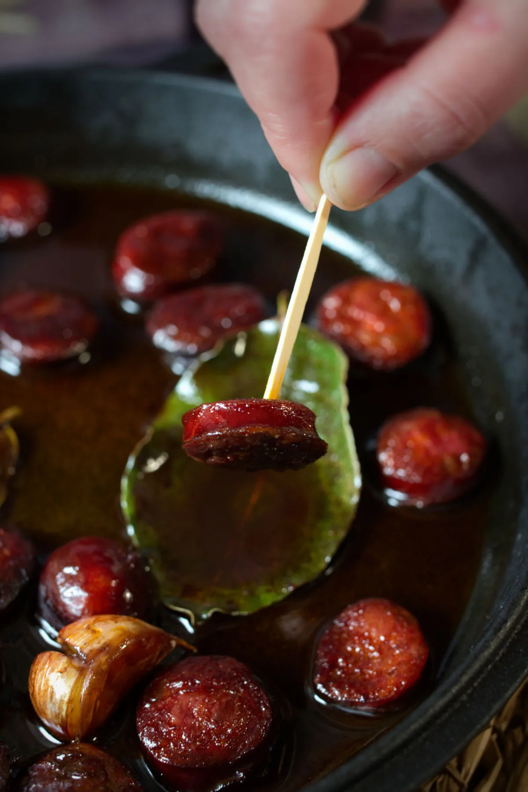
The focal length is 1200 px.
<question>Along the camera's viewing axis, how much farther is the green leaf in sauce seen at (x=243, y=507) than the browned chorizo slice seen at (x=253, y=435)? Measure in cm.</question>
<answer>5.2 cm</answer>
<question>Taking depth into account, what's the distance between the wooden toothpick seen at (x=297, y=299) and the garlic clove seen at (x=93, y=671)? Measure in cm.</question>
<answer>7.8 cm</answer>
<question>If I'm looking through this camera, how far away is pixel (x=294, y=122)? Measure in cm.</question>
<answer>21.9 cm</answer>
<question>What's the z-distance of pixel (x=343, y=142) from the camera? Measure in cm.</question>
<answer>21.8 cm</answer>
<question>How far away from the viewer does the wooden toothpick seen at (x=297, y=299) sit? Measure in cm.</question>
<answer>22.7 cm</answer>
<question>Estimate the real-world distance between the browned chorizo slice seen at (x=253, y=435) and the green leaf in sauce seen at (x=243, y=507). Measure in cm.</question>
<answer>5.5 cm</answer>
